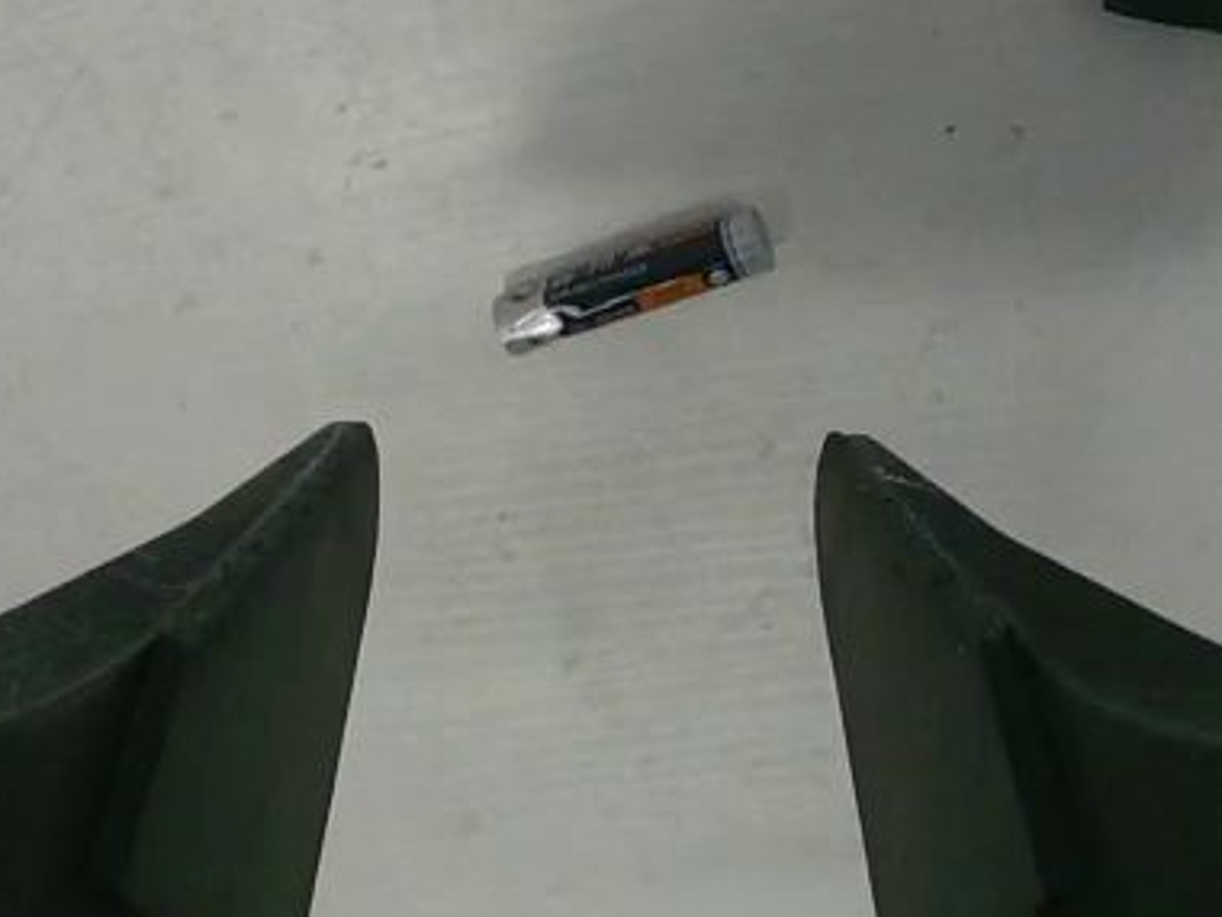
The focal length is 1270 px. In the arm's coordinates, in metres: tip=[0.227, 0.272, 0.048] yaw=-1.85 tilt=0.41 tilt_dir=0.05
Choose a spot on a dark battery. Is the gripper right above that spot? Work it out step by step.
Dark battery: pixel (664, 265)
Going straight down, the gripper lands at: (638, 287)
Gap right in the picture ≈ 0.004 m
Gap up in the picture ≈ 0.004 m
Picture right, in the arm's axes = (cos(yaw), sin(yaw)) = (cos(-1.85), sin(-1.85)) = (-0.276, -0.961)
Picture up, in the arm's axes = (-sin(yaw), cos(yaw)) = (0.961, -0.276)
Move = gap right * picture right + gap up * picture up = 0.004 * (-0.276, -0.961) + 0.004 * (0.961, -0.276) = (0.003, -0.005) m
Goal = tip + move = (0.227, 0.272) + (0.003, -0.005) = (0.230, 0.267) m
Length of the move = sqrt(0.003^2 + (-0.005)^2) = 0.006 m
Lined up (within 0.02 m)? 0.006 < 0.02, so yes
